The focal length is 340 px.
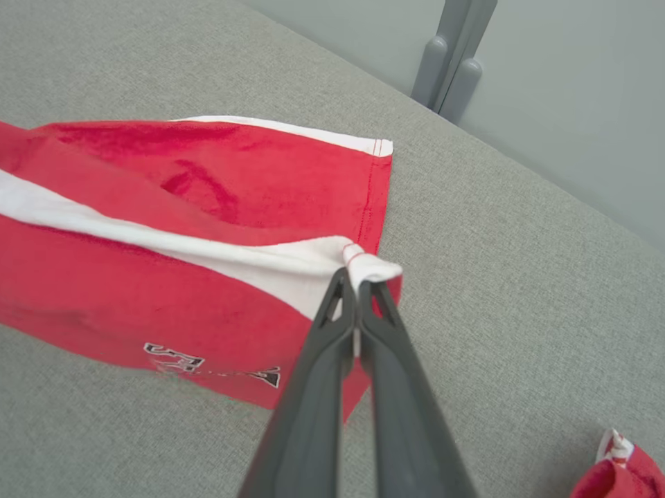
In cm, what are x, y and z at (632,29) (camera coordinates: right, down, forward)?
(36.1, -26.5, 38.0)

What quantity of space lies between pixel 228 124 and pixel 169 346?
20.6cm

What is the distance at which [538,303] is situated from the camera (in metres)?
0.26

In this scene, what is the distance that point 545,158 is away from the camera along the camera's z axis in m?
0.59

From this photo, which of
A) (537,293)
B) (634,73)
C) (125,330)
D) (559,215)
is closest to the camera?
(125,330)

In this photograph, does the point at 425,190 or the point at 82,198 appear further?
the point at 425,190

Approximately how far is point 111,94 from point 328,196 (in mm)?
230

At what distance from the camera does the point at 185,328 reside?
152 millimetres

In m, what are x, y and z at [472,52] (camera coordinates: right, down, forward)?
(0.223, -0.314, 0.532)

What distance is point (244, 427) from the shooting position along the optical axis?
0.726ft

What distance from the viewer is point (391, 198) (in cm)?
28.8

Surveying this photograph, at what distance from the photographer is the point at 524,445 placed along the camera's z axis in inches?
8.67

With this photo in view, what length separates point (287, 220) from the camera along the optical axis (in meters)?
0.27

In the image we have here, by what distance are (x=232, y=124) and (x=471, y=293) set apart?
0.24m

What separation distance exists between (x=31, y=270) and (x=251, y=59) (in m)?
0.28

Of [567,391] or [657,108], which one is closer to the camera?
[567,391]

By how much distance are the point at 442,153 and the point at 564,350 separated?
191 millimetres

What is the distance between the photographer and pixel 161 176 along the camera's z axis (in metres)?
0.28

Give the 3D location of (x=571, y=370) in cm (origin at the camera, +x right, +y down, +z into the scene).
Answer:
(17.3, 8.8, 23.9)

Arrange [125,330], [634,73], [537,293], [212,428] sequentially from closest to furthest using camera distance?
[125,330], [212,428], [537,293], [634,73]

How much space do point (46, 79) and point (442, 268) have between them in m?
0.41

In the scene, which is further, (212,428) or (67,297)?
(212,428)

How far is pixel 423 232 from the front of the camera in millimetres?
276
